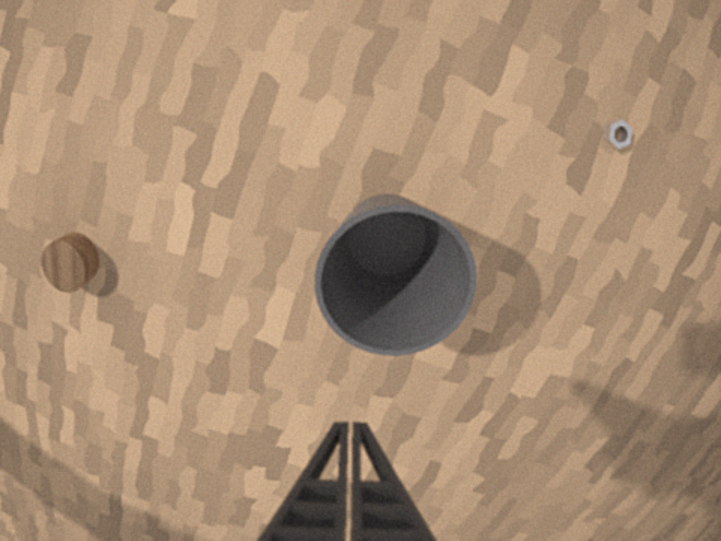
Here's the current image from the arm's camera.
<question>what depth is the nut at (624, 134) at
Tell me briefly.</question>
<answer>26.0cm, roughly.</answer>
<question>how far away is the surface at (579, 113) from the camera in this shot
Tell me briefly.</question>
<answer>Approximately 26.0cm.</answer>
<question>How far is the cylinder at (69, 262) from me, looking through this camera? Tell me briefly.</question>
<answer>Close to 27.0cm.</answer>
